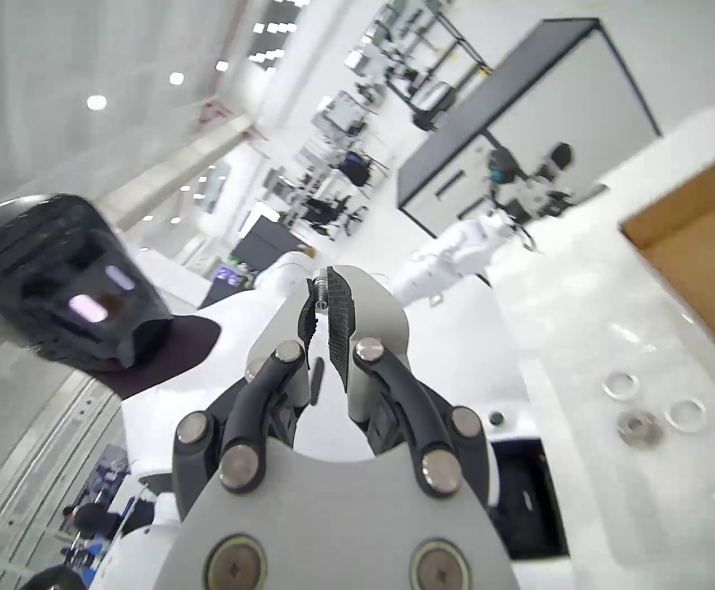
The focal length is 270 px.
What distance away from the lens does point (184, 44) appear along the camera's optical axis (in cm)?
379.5

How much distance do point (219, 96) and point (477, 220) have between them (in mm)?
6588

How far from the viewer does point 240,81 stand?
16.984ft

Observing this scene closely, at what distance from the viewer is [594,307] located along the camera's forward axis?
1.592 feet

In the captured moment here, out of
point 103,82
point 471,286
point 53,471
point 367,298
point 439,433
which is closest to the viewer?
point 439,433

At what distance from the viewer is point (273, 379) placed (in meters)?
0.078

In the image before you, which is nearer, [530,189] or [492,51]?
[530,189]

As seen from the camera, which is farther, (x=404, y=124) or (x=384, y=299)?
(x=404, y=124)

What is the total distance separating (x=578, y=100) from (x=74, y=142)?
499.6 cm

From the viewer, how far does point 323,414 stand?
358mm

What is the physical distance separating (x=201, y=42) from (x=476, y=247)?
5.760m

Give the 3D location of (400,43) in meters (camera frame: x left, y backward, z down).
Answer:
(-0.909, -3.905, -3.708)

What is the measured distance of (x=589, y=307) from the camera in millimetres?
496

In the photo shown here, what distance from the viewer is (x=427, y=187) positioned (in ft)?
2.947

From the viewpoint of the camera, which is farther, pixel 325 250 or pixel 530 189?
pixel 325 250

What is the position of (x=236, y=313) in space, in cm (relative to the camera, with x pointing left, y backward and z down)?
(15.7, -40.0, 4.1)

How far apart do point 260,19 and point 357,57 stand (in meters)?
1.889

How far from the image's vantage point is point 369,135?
176.83 inches

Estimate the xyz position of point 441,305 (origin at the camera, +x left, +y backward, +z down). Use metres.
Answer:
(-0.655, -1.782, 0.136)

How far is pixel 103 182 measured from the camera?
13.134ft

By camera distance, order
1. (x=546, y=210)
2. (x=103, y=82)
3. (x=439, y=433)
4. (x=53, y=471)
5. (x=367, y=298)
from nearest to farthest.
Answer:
1. (x=439, y=433)
2. (x=367, y=298)
3. (x=546, y=210)
4. (x=103, y=82)
5. (x=53, y=471)

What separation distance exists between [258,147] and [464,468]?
668.7 centimetres

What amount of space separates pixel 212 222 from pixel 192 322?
6384 mm
